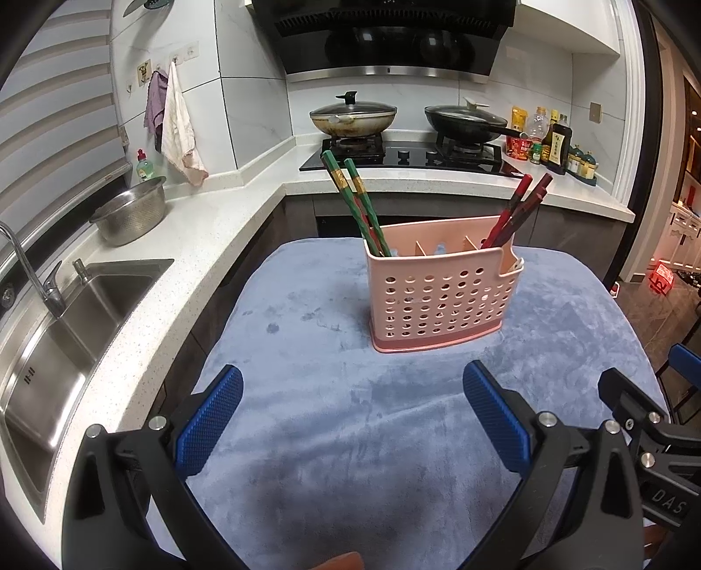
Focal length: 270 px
Query: What distance is the metal bowl seen at (131, 215) from the camera at (mm)? A rough figure will do. Use a full sentence.
Result: From the viewpoint of this photo, the metal bowl seen at (131, 215) is 520 millimetres away.
Query: What's the spatial distance between the pink perforated utensil basket seen at (442, 298) and the grey-blue cloth seen at (350, 439) (mm)? A rough figure will do. Use a full sentence.
Result: The vector from the pink perforated utensil basket seen at (442, 298) to the grey-blue cloth seen at (350, 439) has a length of 177 millimetres.
Query: I want to know how far the pink perforated utensil basket seen at (442, 298) is from the camera. I need it in mm. A rough figure will do. Use a full sentence.
Result: The distance between the camera and the pink perforated utensil basket seen at (442, 298) comes out to 278 millimetres.
